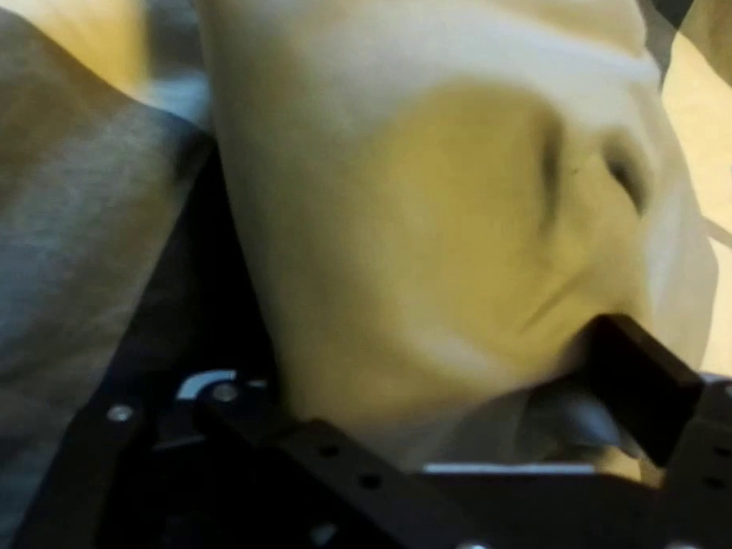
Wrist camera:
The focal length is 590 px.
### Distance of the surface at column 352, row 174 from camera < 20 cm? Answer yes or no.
Yes

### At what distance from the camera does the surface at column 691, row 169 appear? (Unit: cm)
26.6

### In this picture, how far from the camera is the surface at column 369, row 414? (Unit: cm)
12.6

